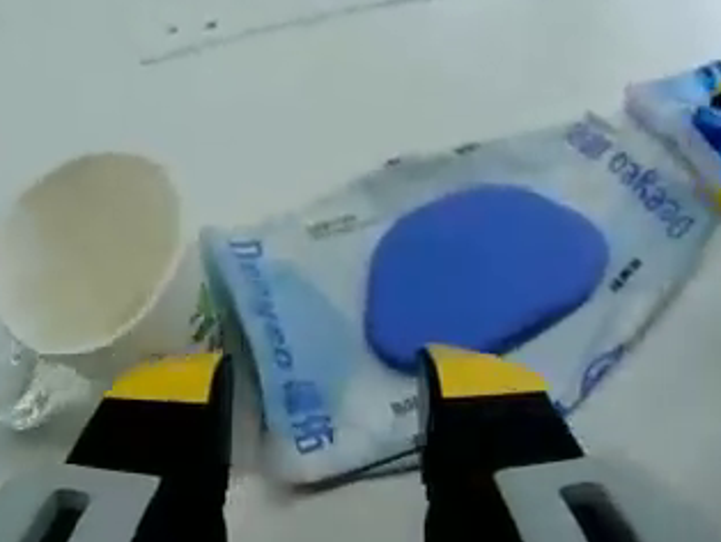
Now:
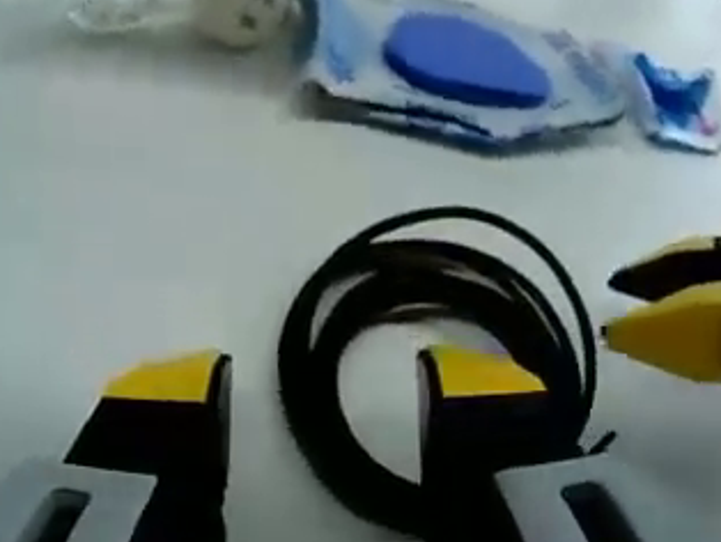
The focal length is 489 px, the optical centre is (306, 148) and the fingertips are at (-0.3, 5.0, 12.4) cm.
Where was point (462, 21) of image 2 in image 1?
[463, 194]
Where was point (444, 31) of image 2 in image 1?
[442, 229]
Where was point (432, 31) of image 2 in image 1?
[427, 241]
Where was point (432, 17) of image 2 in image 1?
[421, 212]
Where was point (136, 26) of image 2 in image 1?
[51, 409]
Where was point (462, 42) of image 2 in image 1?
[472, 235]
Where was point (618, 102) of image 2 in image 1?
[696, 223]
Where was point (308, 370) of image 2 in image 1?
out of view
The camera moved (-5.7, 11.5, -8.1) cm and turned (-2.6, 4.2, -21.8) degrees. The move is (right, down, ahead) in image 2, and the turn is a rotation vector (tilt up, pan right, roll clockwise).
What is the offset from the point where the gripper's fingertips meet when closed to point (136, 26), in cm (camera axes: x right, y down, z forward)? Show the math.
Match in image 1: (51, 409)
Lens distortion: too large to triangulate
Estimated depth ~ 23.8 cm
Right of the camera ~ -8.9 cm
Down from the camera ~ -6.3 cm
From the fingertips = (right, down, depth) - fingertips = (-8.9, -6.3, 23.8) - (-0.3, 5.0, 12.4) = (-8.6, -11.3, 11.4) cm
Would closing now pinch that exact spot? no
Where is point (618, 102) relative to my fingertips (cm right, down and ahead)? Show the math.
Match in image 1: (696, 223)
Lens distortion: too large to triangulate
Estimated depth ~ 26.1 cm
Right of the camera ~ 19.6 cm
Down from the camera ~ -2.9 cm
From the fingertips = (right, down, depth) - fingertips = (19.6, -2.9, 26.1) - (-0.3, 5.0, 12.4) = (19.9, -7.9, 13.7) cm
Would closing now pinch that exact spot? no
